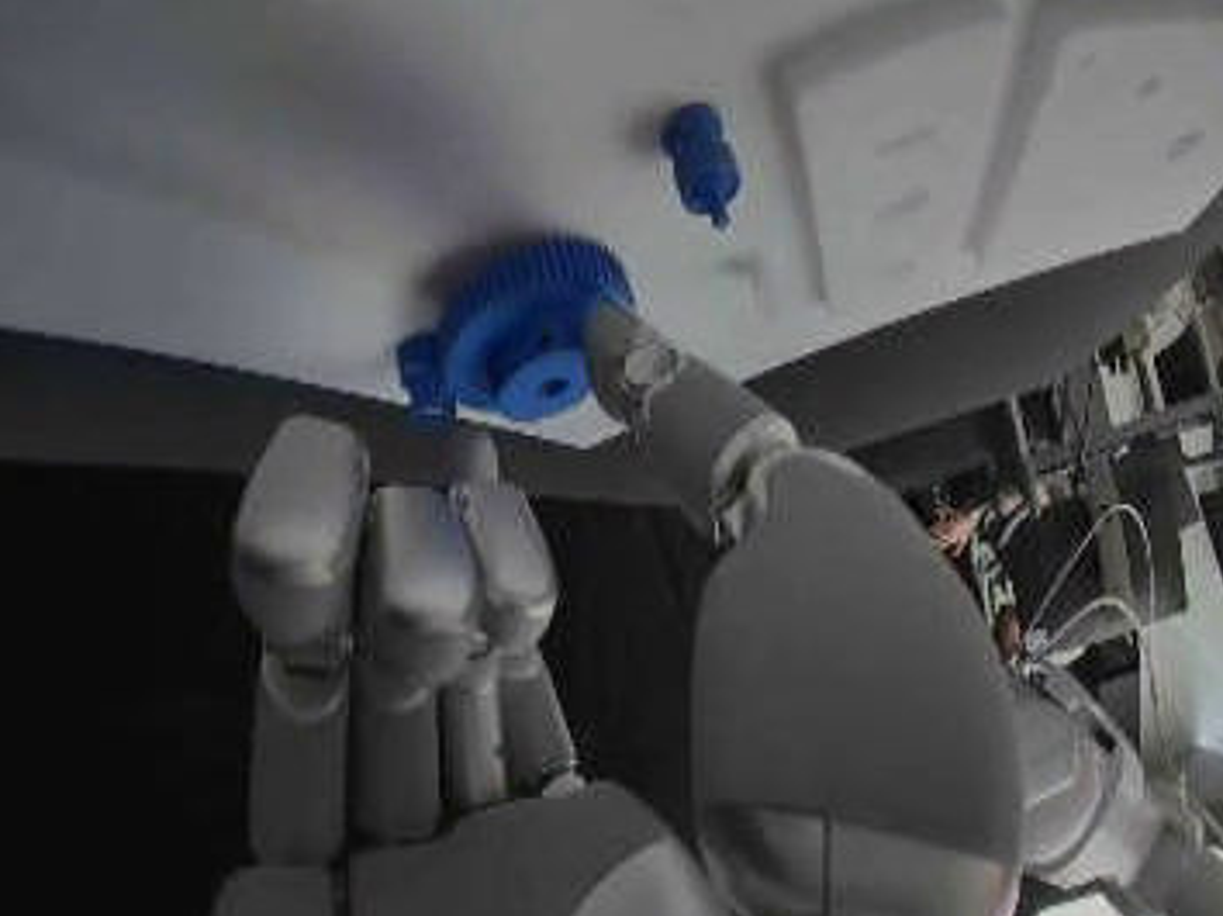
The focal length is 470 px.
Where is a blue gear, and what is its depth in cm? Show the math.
Location: (513, 347)
Endpoints: (471, 285), (578, 402)
Size in the image = sqrt((578 - 471)^2 + (402 - 285)^2) = 159 px
True size: about 4.4 cm
Depth = focal length * true size / size in the image = 470 * 4.4 / 159 = 13.0 cm
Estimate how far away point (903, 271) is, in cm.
15.0
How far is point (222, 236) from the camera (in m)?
0.082
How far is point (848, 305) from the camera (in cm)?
17.8
